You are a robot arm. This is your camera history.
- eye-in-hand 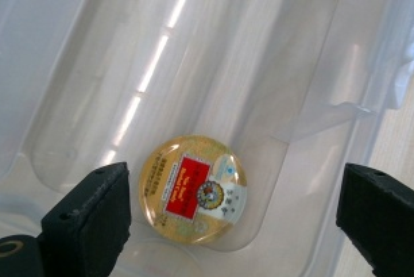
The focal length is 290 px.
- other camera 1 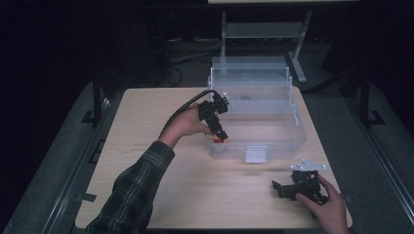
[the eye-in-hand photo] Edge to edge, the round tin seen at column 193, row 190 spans 6.8 centimetres.
